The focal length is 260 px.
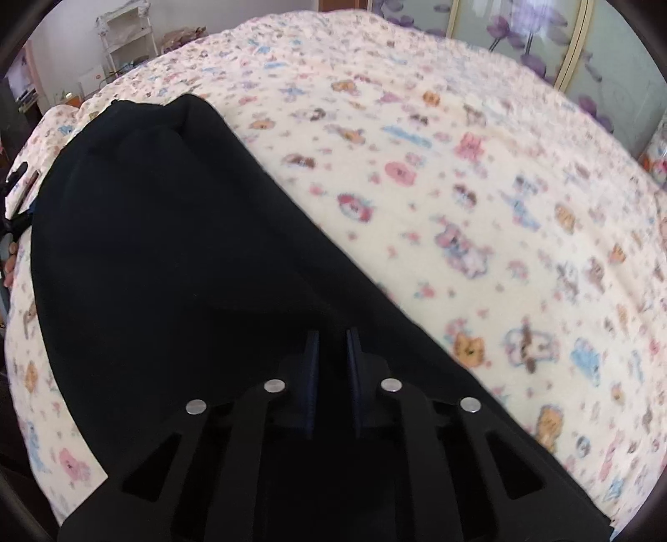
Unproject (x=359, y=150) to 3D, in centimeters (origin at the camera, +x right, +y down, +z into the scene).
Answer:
(2.0, -9.6, 18.9)

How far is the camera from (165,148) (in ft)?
0.524

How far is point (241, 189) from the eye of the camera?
0.508 feet

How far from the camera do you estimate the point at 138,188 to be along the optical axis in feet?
0.464

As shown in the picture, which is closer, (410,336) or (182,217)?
(410,336)

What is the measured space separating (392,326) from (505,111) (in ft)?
1.378

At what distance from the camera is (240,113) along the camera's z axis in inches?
9.07

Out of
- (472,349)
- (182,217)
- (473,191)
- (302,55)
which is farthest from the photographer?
(302,55)

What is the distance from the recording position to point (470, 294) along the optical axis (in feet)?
0.426

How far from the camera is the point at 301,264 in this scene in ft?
0.435

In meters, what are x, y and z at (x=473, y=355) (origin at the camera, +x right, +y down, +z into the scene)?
(0.071, 0.043, 0.113)

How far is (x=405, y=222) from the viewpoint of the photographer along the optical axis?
6.02 inches

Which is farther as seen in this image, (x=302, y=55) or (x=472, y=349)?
(x=302, y=55)

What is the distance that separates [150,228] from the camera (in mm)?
133

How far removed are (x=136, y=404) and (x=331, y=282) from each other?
12.5 cm

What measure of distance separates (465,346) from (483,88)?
53.3 cm

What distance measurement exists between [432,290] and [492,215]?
0.297 ft

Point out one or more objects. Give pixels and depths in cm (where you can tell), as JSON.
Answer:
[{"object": "white shelf", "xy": [124, 37]}, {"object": "blanket", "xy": [479, 200], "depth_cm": 17.0}, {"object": "pants", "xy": [166, 259], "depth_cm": 12.7}]
